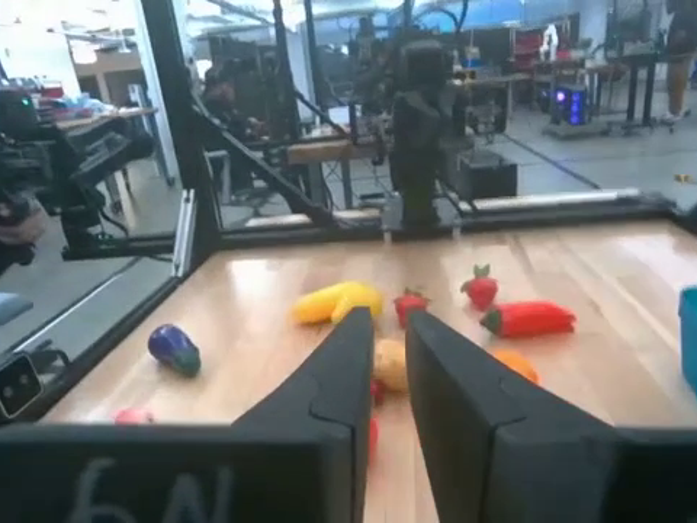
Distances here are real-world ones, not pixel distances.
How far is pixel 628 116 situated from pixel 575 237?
5.316m

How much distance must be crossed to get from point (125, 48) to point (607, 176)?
15.348ft

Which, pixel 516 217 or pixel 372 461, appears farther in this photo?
pixel 516 217

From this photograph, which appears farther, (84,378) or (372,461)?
(84,378)

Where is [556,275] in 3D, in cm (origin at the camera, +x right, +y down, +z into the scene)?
(25.3, 1.7, 56.9)

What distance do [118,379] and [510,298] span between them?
0.422 meters

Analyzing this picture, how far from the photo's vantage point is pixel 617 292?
0.513 m

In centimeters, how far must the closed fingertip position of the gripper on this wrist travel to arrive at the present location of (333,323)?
39.4

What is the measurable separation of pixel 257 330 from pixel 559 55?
541.7cm

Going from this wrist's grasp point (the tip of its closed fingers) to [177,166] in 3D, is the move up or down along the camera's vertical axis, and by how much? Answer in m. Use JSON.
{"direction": "up", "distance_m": 0.174}

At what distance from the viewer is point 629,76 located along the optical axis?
488.8cm

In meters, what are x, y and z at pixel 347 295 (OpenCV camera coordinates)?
(-0.001, 0.036, 0.502)

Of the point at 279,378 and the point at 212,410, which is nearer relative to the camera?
the point at 212,410

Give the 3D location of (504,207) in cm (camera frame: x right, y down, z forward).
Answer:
(26.7, -9.4, 80.4)

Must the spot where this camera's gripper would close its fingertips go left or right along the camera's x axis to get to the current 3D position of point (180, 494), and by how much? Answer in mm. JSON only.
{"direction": "left", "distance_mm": 23}

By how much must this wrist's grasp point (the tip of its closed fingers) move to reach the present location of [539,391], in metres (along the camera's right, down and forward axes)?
(0.017, 0.001, -0.043)

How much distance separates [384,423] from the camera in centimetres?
36.1

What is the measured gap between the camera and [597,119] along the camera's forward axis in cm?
505.8

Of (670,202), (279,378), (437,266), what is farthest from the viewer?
(670,202)

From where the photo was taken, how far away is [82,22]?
4.412m

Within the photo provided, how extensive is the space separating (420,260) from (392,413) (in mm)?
325

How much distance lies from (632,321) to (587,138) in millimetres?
5390

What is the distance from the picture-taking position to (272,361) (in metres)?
0.464

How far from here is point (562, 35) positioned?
483.0 cm

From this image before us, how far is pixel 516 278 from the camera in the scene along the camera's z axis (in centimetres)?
57.8

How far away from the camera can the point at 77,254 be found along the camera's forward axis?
2.725ft

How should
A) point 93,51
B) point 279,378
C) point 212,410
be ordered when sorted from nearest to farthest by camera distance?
1. point 212,410
2. point 279,378
3. point 93,51
